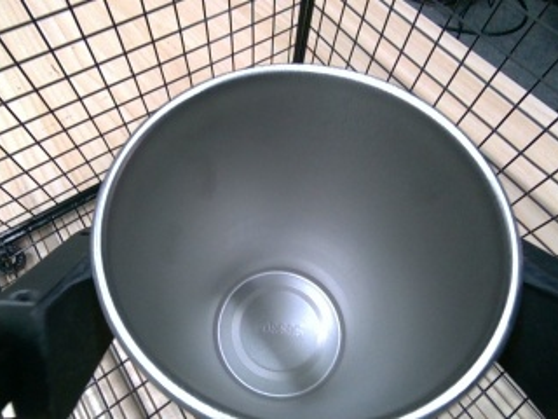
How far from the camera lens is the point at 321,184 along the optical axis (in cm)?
10.5

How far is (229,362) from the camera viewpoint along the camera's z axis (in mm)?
125

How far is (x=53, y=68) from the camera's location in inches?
9.74

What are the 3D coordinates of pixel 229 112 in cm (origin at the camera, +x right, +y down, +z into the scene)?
(-1.1, -2.1, 8.3)

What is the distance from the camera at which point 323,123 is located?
3.59 inches

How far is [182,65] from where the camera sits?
10.18 inches

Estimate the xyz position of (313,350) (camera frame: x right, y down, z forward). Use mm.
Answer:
(12, 50, 136)

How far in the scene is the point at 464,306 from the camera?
81mm

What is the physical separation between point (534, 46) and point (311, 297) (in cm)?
155.9

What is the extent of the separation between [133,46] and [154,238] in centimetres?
23.0

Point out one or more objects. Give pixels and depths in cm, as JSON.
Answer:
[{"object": "cup", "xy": [302, 236], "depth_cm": 12.6}]

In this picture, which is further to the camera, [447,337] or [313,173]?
[313,173]

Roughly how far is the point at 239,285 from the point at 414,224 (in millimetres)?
65

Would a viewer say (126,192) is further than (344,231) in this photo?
No

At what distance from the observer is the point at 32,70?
24.7 cm

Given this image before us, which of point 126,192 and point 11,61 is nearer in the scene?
point 126,192

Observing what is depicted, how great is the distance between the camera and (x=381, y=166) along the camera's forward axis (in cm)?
9.5

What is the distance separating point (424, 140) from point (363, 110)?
1.5cm
